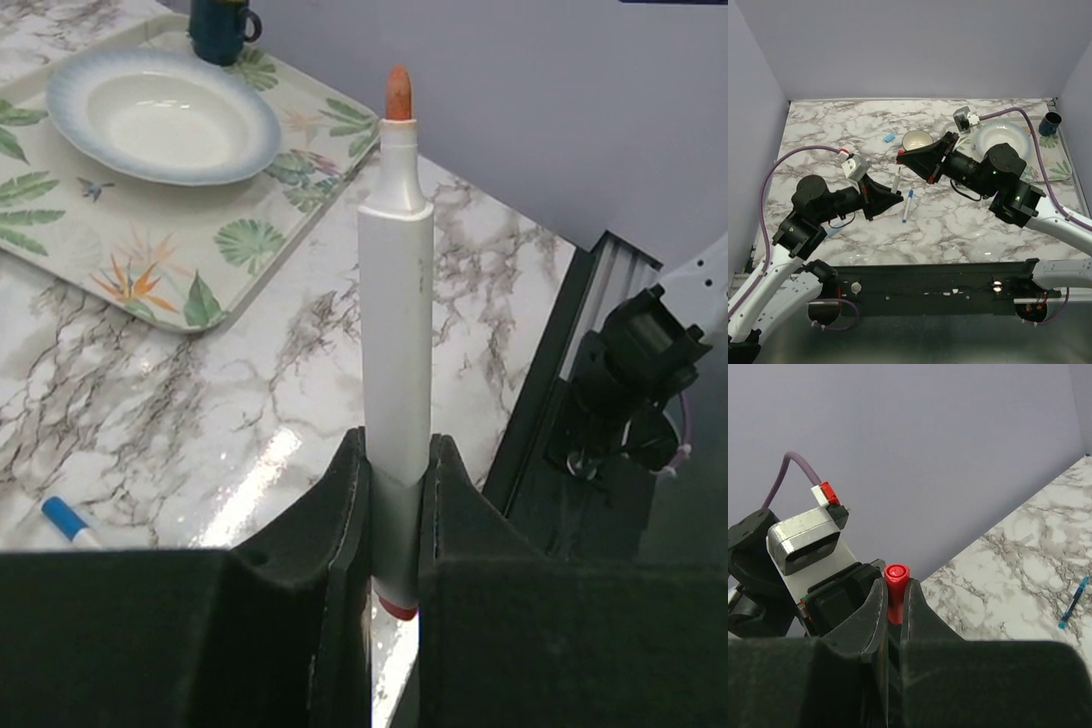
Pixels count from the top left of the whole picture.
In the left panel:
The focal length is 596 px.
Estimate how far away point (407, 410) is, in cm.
10.9
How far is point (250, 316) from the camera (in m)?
0.526
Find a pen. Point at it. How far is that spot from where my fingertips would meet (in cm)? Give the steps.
Where the fingertips would meet: at (405, 446), depth ≈ 14.9 cm
Pen: at (395, 303), depth ≈ 9.8 cm
Ahead = object depth - fingertip depth = 9.8 - 14.9 = -5.1 cm
Right of the fingertips ≈ 0.0 cm
Down from the fingertips ≈ -3.0 cm
Straight-line distance = √(ahead² + right² + down²) = √((-5.1)² + 0.0² + (-3.0)²) = 5.9 cm
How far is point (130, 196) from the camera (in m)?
0.547
